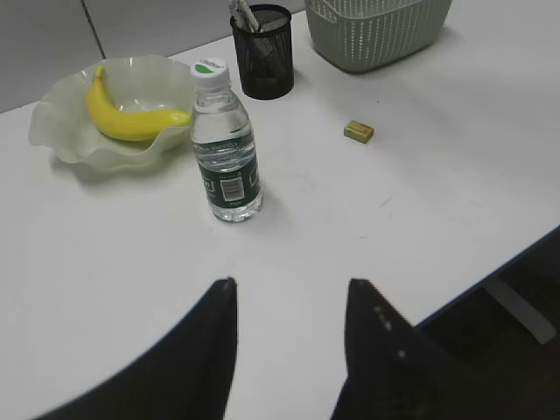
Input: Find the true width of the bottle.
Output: approximately 0.052 m
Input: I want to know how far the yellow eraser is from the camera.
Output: approximately 0.526 m
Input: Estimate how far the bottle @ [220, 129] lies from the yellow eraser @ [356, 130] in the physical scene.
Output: approximately 0.217 m
